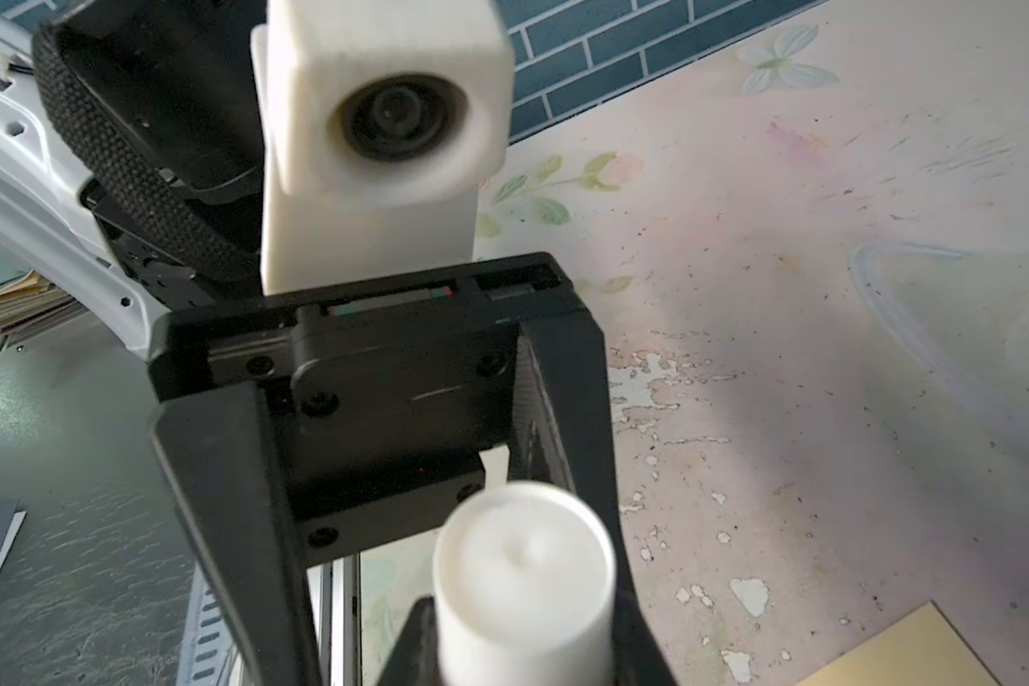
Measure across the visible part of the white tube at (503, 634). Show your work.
True size ≈ 2.1 cm
Opposite edges: (436, 634), (612, 634)
Apparent size = 612 - 436 = 176 px
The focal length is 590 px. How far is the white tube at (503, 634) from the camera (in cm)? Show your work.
Distance from the camera = focal length · true size / apparent size = 590 · 2.1 / 176 = 7.0 cm
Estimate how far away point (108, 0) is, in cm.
14.6
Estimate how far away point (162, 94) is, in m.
0.160
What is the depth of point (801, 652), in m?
0.317
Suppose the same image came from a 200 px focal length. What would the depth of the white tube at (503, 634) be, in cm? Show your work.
Distance from the camera = focal length · true size / apparent size = 200 · 2.1 / 176 = 2.4 cm
